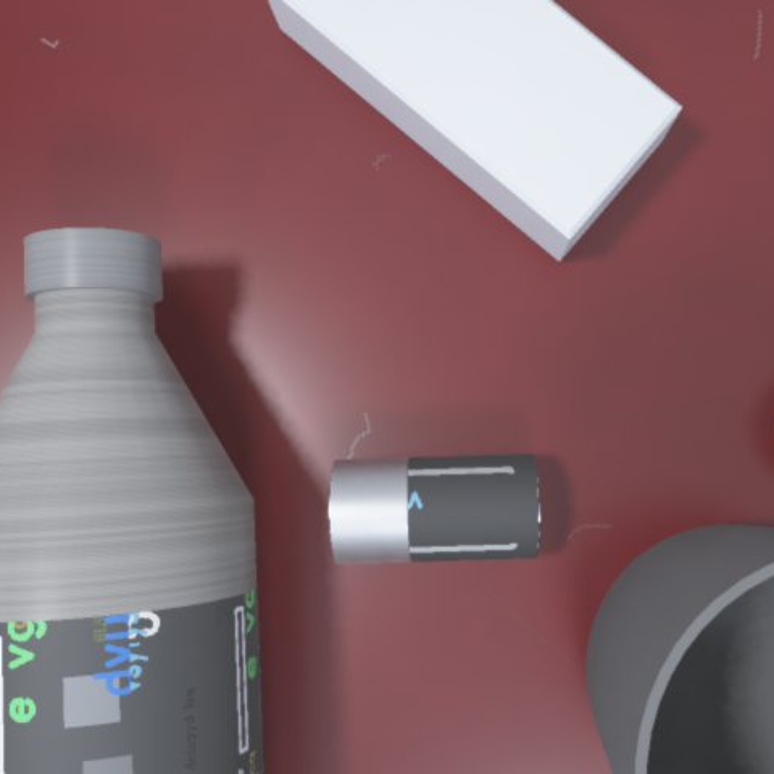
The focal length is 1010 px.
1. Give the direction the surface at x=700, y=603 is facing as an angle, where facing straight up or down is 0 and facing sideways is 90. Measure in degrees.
89
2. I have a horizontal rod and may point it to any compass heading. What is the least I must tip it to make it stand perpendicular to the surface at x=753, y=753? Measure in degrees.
90
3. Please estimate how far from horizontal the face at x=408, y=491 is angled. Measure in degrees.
23
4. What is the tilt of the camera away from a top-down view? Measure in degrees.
6
